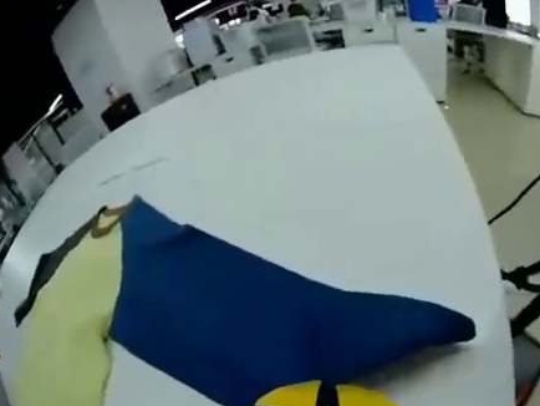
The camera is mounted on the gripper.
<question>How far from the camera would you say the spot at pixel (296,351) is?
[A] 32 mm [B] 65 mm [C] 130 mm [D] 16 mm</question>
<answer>[C]</answer>
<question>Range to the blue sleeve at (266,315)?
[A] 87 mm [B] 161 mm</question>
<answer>[B]</answer>
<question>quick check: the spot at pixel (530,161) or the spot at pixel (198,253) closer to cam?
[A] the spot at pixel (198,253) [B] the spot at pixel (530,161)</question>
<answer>[A]</answer>
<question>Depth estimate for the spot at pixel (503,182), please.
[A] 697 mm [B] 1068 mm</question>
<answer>[B]</answer>
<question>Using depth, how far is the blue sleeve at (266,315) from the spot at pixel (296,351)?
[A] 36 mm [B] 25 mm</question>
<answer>[A]</answer>
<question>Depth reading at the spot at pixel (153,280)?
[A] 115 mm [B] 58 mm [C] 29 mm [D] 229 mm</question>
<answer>[D]</answer>
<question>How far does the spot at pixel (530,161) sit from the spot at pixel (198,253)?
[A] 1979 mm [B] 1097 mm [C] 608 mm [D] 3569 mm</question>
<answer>[A]</answer>
